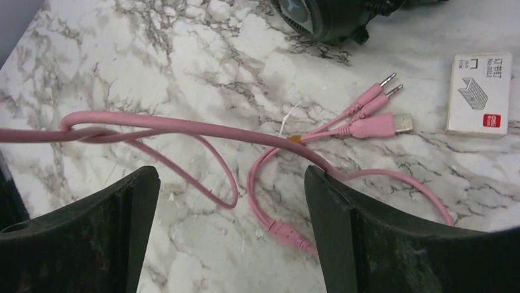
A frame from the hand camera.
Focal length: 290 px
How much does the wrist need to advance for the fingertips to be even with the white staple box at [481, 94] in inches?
2 inches
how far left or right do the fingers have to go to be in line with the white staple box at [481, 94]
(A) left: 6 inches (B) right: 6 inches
(B) right: 6 inches
